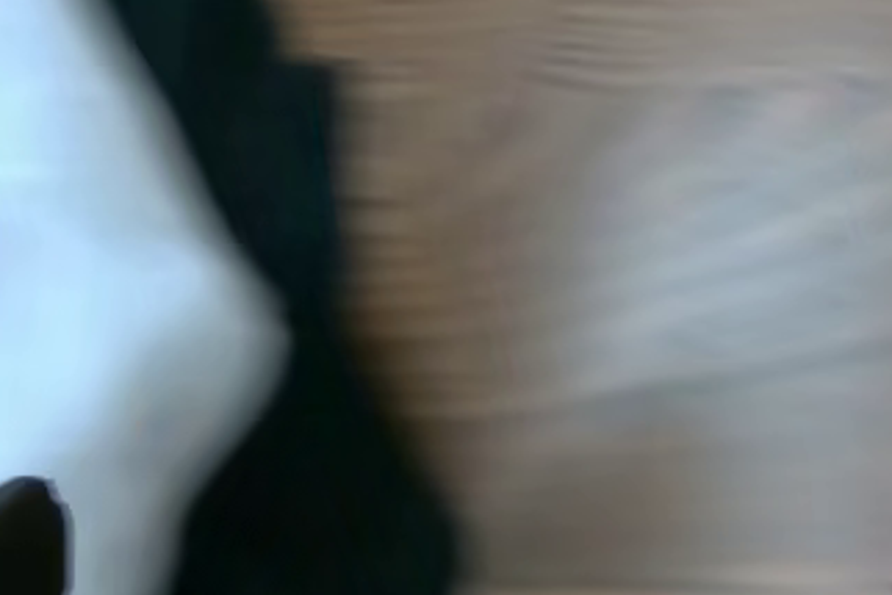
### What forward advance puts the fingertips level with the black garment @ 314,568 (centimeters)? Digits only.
8.6

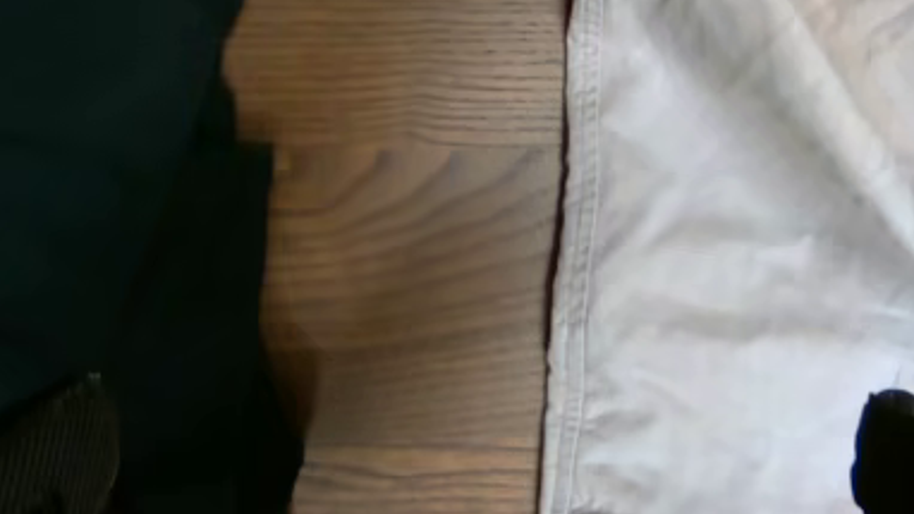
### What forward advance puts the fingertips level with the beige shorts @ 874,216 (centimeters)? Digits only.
21.2

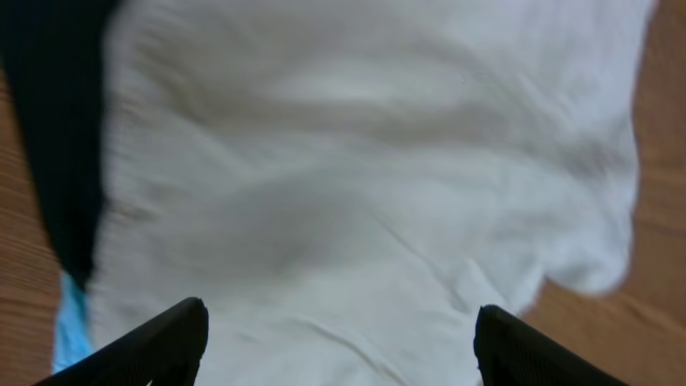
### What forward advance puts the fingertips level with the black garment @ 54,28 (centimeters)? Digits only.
14.8

